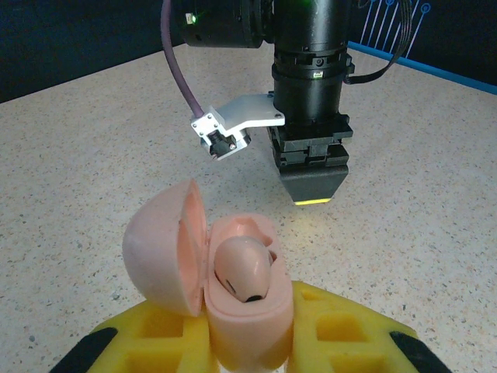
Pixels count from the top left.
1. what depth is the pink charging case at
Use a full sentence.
In this image, the depth of the pink charging case is roughly 5.9 cm.
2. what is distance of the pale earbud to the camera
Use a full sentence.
Looking through the camera, the pale earbud is about 6.6 cm away.
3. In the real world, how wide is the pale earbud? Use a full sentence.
The physical width of the pale earbud comes out to 1.3 cm.
